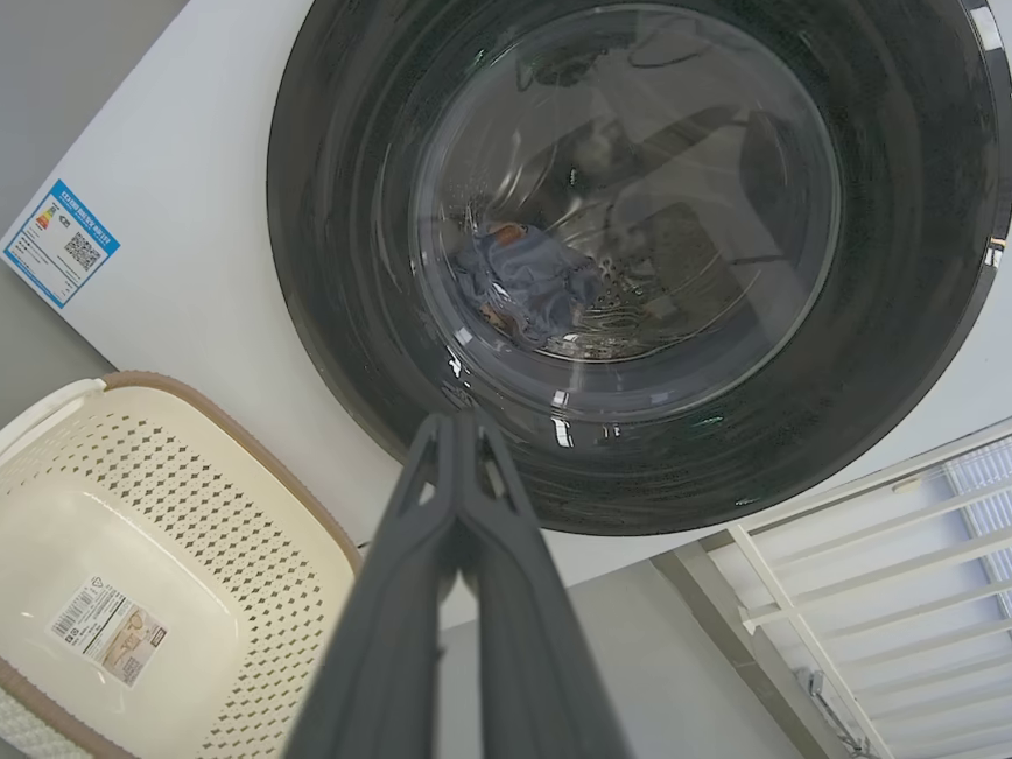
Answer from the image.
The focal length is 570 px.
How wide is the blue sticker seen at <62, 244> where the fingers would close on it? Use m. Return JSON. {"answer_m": 0.066}
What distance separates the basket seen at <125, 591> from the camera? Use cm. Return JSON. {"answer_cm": 44.3}
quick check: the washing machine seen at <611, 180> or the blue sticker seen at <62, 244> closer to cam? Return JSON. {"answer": "washing machine"}
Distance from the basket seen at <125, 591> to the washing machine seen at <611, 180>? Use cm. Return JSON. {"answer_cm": 48.6}
